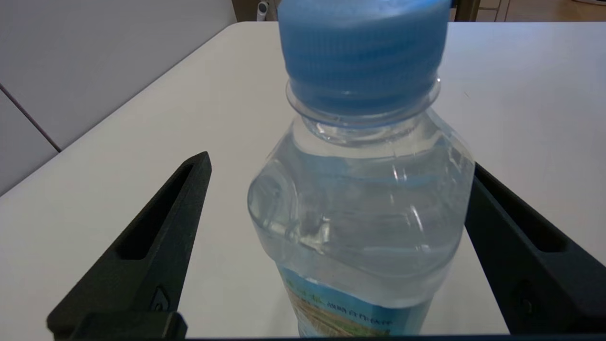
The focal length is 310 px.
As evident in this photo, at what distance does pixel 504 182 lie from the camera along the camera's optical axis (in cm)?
24.1

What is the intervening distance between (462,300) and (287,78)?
0.33 m

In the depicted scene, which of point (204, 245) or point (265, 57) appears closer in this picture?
point (204, 245)

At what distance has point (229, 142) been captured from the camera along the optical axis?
12.89 inches

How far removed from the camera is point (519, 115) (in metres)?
0.30

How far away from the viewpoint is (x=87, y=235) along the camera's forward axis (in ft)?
0.85

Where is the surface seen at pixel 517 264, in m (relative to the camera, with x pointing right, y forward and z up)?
(0.056, 0.078, -0.024)

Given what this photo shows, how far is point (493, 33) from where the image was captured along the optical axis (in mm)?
431

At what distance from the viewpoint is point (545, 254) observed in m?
0.07

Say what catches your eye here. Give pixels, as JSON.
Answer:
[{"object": "bottle", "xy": [360, 209]}]

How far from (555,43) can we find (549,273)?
459mm

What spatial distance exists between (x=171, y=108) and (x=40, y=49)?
0.14 metres

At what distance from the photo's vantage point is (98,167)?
327mm

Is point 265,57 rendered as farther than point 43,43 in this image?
Yes

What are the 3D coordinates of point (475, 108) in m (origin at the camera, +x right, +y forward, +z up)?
(0.179, 0.314, 0.064)

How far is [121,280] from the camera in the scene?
0.07 meters

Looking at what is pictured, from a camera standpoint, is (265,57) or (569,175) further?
(265,57)

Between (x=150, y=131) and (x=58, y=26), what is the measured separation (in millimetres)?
138
